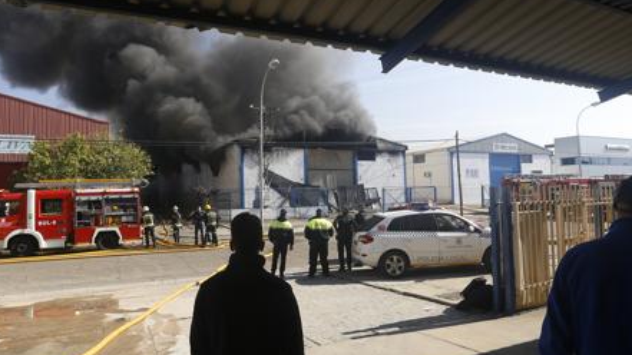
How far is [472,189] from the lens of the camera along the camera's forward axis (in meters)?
49.1

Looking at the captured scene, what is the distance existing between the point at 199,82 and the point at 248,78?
4.32 m

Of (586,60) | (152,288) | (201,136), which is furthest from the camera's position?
(201,136)

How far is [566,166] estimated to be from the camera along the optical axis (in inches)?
2297

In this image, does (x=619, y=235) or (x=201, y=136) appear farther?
(x=201, y=136)

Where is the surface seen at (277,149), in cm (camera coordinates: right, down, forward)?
(-271, -196, 3771)

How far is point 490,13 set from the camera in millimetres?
4275

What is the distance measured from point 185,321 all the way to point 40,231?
38.1 ft

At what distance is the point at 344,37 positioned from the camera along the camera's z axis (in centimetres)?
437

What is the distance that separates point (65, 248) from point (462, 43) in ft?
56.3

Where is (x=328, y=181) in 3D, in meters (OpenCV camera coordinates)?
(0.92, 0.24, 39.51)

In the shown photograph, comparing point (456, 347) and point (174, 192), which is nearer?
point (456, 347)

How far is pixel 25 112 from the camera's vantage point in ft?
94.6

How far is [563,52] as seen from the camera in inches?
204

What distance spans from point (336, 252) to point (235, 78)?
3296 cm

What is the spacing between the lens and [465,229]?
11.3m

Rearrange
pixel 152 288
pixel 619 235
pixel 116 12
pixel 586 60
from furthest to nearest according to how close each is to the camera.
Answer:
1. pixel 152 288
2. pixel 586 60
3. pixel 116 12
4. pixel 619 235

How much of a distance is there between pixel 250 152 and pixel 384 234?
2632 centimetres

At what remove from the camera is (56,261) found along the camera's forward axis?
15.8m

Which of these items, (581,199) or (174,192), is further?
(174,192)

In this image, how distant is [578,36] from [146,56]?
42.1 meters

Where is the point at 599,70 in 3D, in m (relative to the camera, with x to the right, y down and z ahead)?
(3.01, -1.14, 5.83)

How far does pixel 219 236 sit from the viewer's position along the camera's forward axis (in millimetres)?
25415
